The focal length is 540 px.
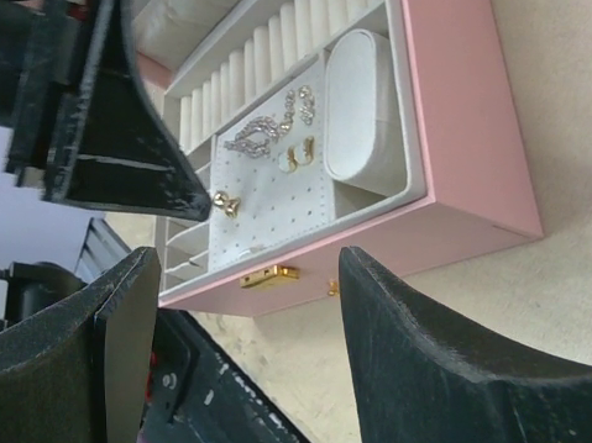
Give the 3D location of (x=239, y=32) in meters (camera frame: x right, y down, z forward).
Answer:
(-0.038, -0.126, 0.352)

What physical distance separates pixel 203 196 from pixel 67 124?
0.269 feet

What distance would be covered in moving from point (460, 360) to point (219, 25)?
336mm

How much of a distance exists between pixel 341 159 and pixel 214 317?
0.262 m

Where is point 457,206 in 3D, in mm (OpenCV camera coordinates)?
(60, -6, 207)

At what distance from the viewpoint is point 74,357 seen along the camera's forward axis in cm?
7.8

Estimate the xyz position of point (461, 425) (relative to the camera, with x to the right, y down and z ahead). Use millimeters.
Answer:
(19, 24, 65)

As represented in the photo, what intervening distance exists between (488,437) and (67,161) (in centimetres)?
21.5

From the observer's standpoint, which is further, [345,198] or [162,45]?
[162,45]

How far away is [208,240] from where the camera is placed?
0.337m

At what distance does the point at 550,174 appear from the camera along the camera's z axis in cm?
25.0

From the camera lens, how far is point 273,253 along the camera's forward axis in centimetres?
26.7

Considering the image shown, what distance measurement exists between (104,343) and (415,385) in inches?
2.06

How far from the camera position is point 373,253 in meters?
0.255

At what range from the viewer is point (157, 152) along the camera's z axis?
10.25 inches

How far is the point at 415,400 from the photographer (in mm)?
82

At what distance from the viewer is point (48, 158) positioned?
22.3cm

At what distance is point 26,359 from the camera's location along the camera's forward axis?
0.069 metres

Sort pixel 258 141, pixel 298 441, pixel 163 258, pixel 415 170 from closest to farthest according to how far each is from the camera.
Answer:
pixel 415 170, pixel 258 141, pixel 298 441, pixel 163 258

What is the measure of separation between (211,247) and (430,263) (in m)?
0.126

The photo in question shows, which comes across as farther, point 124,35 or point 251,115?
point 251,115

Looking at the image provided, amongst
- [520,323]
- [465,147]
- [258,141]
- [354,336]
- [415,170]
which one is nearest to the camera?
[354,336]

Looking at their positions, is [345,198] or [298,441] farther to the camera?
[298,441]
